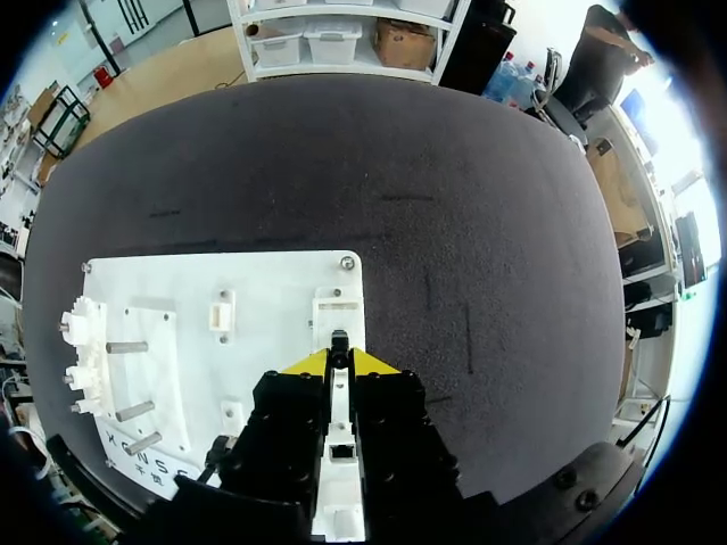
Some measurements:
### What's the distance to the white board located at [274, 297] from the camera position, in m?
0.150 metres.

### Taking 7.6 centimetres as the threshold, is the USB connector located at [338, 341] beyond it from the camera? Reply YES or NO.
YES.

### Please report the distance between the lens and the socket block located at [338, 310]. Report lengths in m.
0.133 metres.

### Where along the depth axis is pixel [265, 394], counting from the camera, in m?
0.070 metres.

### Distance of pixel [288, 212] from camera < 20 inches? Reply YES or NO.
YES.

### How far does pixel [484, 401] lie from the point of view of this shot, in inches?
6.3 inches.

